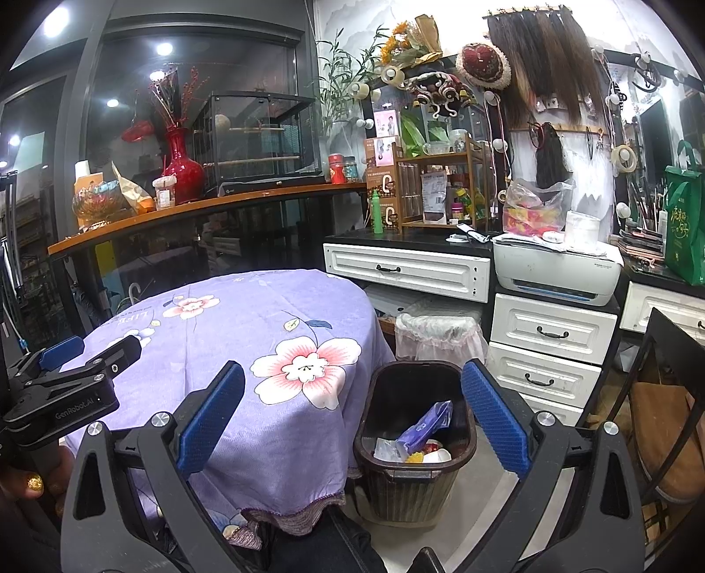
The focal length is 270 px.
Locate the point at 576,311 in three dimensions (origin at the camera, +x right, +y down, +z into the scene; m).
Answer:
(0.657, 0.078, 0.596)

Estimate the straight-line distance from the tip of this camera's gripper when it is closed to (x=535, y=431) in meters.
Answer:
0.09

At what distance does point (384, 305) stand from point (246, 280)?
65.3 centimetres

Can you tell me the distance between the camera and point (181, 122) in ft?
3.02

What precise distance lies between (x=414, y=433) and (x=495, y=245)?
1.837 feet

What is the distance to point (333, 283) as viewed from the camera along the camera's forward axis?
0.69 metres

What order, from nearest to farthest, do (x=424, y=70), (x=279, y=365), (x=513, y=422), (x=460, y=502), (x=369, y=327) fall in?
(x=513, y=422) < (x=279, y=365) < (x=369, y=327) < (x=460, y=502) < (x=424, y=70)

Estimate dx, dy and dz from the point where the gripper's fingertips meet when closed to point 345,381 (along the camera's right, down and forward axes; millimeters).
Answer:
(-11, 91, 213)

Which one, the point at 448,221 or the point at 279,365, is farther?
the point at 448,221

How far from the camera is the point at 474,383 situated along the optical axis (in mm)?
98

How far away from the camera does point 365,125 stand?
131.6cm

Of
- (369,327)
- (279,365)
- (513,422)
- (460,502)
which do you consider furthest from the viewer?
(460,502)

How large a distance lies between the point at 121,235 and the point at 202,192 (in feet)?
1.59

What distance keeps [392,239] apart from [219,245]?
1937 mm

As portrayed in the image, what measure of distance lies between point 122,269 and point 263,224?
127.0 centimetres

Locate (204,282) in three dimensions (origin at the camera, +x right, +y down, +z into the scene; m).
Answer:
(-0.515, -0.009, 0.843)

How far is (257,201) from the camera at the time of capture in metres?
1.10

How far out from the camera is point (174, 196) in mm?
811

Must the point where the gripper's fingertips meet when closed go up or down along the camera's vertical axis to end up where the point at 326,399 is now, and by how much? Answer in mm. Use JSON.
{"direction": "down", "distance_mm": 101}

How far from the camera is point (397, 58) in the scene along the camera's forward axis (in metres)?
1.00

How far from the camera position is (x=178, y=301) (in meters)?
0.67

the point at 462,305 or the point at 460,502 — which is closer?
the point at 460,502

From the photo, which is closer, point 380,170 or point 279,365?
point 279,365

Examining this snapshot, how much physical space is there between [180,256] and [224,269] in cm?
52.0

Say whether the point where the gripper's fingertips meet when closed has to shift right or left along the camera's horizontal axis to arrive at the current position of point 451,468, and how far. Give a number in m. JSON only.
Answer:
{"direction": "right", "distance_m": 0.151}

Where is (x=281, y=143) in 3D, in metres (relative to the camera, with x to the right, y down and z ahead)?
(-0.468, -0.925, 1.555)

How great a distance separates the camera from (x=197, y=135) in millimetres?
1092
